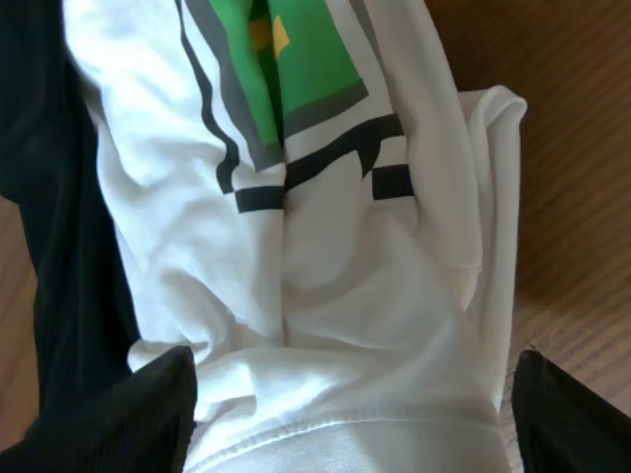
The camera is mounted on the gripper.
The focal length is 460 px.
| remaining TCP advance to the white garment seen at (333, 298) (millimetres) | 29 |
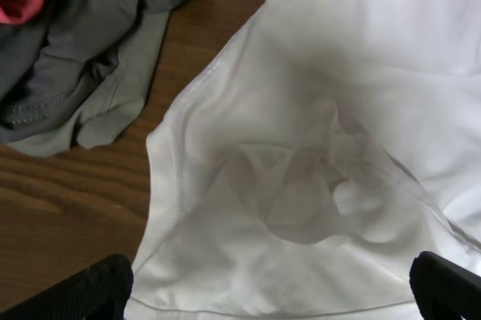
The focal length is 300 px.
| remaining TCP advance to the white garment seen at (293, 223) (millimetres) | 95 |
